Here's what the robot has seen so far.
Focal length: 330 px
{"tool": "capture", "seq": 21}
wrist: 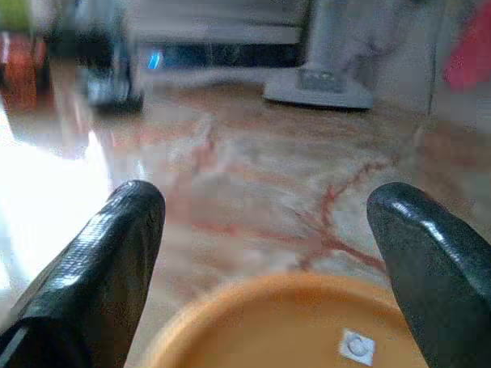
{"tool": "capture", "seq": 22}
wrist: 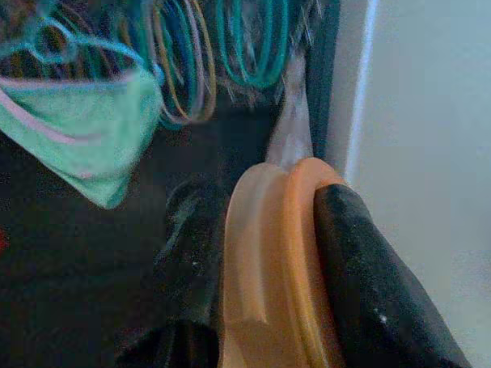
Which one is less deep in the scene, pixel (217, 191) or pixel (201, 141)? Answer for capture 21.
pixel (217, 191)

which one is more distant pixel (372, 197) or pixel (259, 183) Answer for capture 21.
pixel (259, 183)

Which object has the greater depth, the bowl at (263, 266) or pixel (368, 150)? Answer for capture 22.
pixel (368, 150)

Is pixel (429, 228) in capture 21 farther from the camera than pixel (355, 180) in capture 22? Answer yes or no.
no

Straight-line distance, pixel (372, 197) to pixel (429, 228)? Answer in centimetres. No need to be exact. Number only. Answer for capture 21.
3

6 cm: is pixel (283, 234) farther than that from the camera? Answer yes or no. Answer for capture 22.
yes

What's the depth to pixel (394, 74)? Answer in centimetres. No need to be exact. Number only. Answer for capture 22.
41

